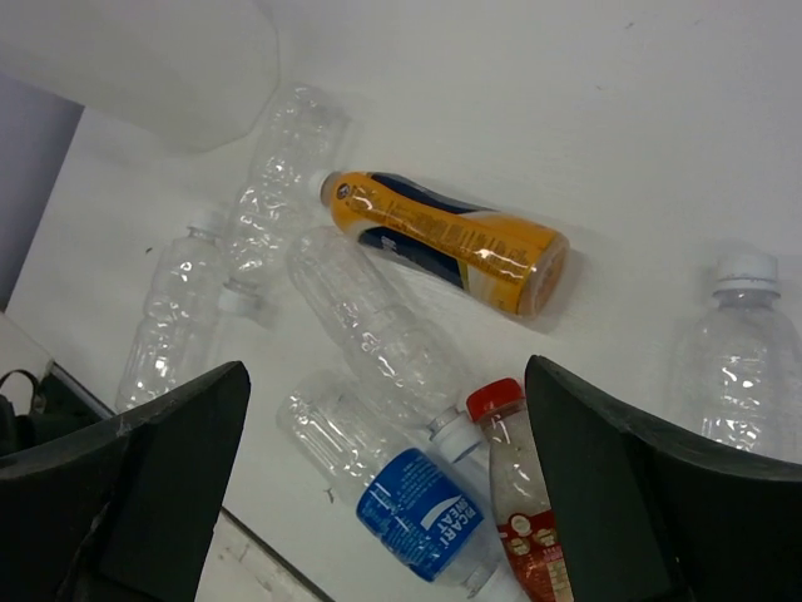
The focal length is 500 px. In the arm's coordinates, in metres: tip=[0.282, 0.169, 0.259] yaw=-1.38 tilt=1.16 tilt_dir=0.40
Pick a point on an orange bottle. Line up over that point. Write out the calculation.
Orange bottle: at (450, 240)
Where the gripper would land: (539, 400)
Error right in the picture: about -0.039 m
Error up in the picture: about 0.104 m
Picture right, in the arm's axes = (cos(yaw), sin(yaw)) = (cos(-1.38), sin(-1.38)) = (0.190, -0.982)
Picture up, in the arm's axes = (-sin(yaw), cos(yaw)) = (0.982, 0.190)
Move = error right * picture right + error up * picture up = -0.039 * (0.190, -0.982) + 0.104 * (0.982, 0.190) = (0.095, 0.058) m
Target = tip + move = (0.282, 0.169) + (0.095, 0.058) = (0.377, 0.227) m
Distance to move = sqrt(0.095^2 + 0.058^2) = 0.111 m
Already lined up (within 0.02 m)? 0.111 >= 0.02, so no
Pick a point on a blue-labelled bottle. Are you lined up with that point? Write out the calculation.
Blue-labelled bottle: at (401, 484)
Where the gripper would land: (539, 400)
Error right in the picture: about -0.084 m
Error up in the picture: about -0.054 m
Picture right, in the arm's axes = (cos(yaw), sin(yaw)) = (cos(-1.38), sin(-1.38)) = (0.190, -0.982)
Picture up, in the arm's axes = (-sin(yaw), cos(yaw)) = (0.982, 0.190)
Move = error right * picture right + error up * picture up = -0.084 * (0.190, -0.982) + (-0.054) * (0.982, 0.190) = (-0.069, 0.072) m
Target = tip + move = (0.282, 0.169) + (-0.069, 0.072) = (0.213, 0.241) m
Distance to move = sqrt((-0.069)^2 + 0.072^2) = 0.100 m
Lined up (within 0.02 m)? 0.100 >= 0.02, so no
